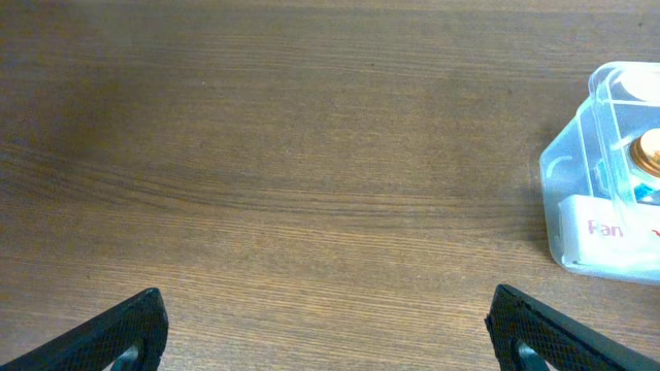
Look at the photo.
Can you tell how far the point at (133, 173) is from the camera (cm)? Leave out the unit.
33.7
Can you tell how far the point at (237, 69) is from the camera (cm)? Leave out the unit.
38.7
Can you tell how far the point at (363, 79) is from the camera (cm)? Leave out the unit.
36.8
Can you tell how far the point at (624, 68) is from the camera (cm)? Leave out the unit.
22.3
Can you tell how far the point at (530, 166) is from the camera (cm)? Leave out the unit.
31.1
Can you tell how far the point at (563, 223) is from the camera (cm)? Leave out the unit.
26.4
